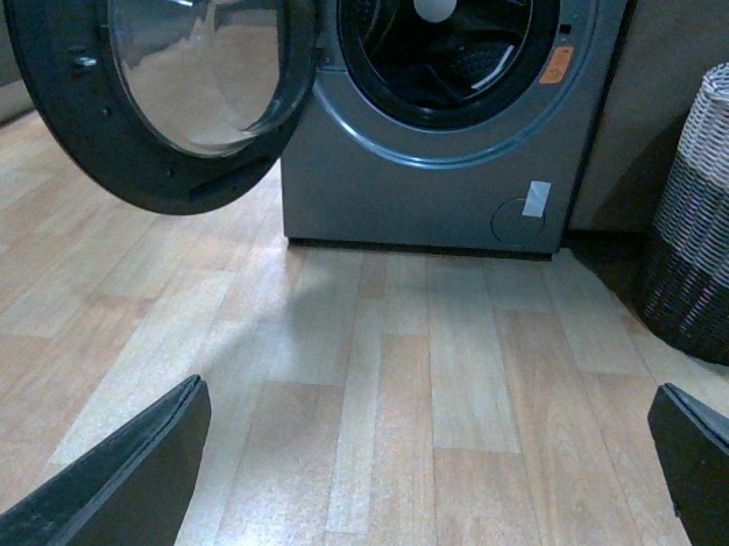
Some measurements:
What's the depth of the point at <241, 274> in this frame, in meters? 1.114 meters
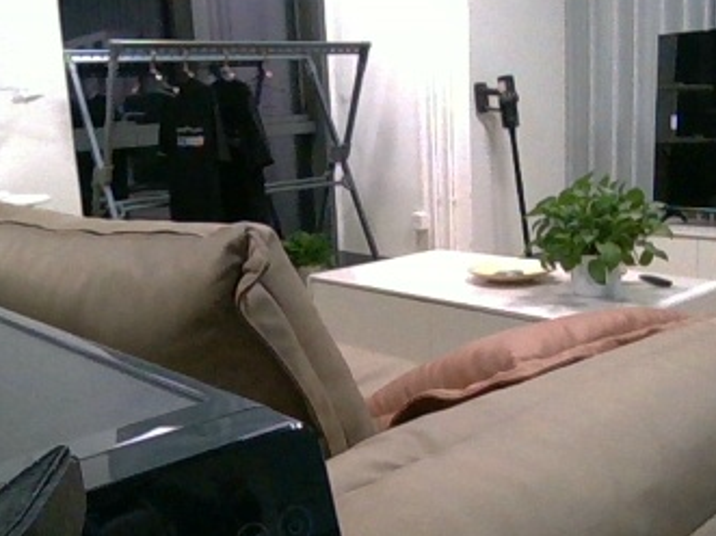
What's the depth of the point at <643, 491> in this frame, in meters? 0.675 meters
